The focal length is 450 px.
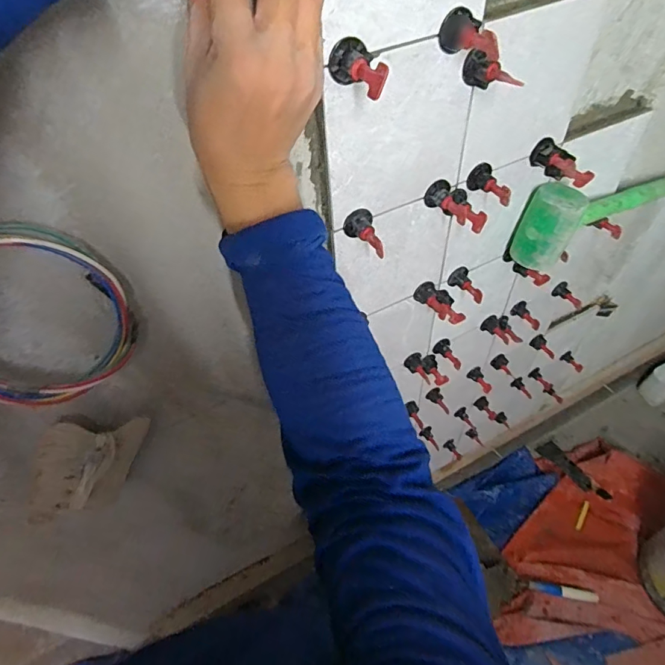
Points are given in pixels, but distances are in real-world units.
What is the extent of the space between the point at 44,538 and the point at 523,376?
937 mm

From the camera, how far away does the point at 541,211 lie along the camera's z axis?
54.2 cm

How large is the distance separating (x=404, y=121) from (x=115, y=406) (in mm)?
403

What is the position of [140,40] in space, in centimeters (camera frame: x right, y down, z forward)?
(-12.3, -18.7, 28.9)

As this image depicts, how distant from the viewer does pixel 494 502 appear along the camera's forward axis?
4.827 feet

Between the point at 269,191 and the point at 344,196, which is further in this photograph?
the point at 344,196

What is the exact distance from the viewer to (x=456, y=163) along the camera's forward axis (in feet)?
1.528

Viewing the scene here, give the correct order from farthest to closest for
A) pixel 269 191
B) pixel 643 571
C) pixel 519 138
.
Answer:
pixel 643 571 > pixel 519 138 > pixel 269 191

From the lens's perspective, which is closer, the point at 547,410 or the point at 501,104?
the point at 501,104

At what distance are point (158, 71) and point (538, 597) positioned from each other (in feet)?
5.320

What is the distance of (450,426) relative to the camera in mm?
1085

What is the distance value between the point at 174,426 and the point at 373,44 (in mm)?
467

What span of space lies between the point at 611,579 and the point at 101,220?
1750mm

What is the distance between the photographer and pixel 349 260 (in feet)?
1.599

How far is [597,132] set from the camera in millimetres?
548

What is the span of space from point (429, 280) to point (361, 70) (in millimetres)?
306

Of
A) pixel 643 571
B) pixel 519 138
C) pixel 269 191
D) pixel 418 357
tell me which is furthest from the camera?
pixel 643 571

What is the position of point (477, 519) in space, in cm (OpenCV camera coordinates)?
(47.7, 61.6, 148.9)

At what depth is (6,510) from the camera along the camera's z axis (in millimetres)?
524

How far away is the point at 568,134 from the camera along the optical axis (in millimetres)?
537

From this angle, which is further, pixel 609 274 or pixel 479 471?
pixel 479 471

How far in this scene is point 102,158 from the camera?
32.7 centimetres

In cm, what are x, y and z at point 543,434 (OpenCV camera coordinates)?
(75.5, 36.5, 161.8)
